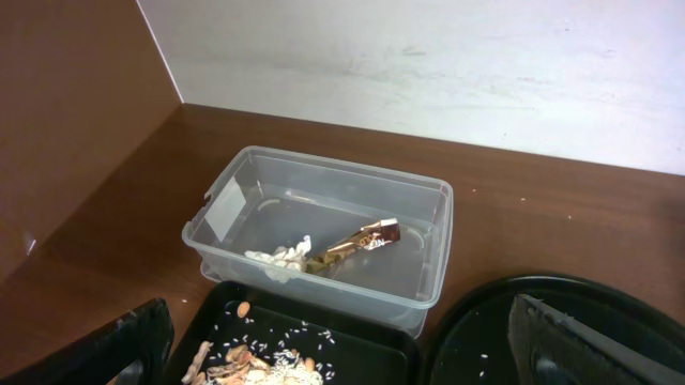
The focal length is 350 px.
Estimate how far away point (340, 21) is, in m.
0.571
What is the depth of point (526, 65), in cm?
53.8
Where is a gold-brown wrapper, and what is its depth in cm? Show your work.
Pixel: (377, 234)
Endpoints: (307, 262), (399, 226)
Size in the image = √((399 - 307)² + (262 - 226)²) = 99 px
Real size ≈ 14.1 cm
Distance = focal length · real size / size in the image = 350 · 14.1 / 99 = 49.8 cm
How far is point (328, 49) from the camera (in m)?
0.612
